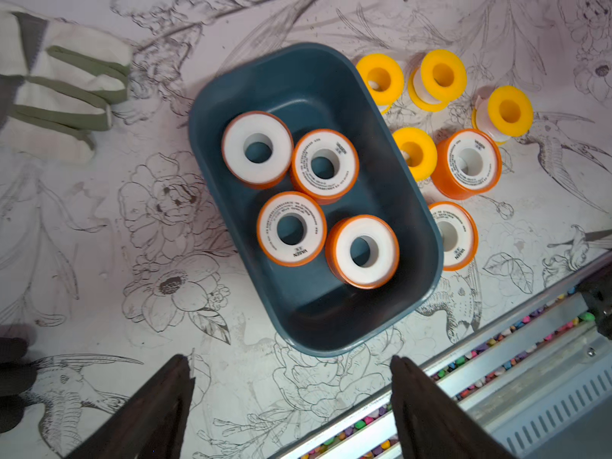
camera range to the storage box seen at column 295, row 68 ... 25.6 centimetres
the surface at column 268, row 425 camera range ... 26.3 centimetres
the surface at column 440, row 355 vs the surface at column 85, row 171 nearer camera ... the surface at column 85, row 171
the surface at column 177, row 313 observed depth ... 25.9 centimetres
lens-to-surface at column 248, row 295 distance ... 27.1 centimetres
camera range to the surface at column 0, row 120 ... 24.3 centimetres
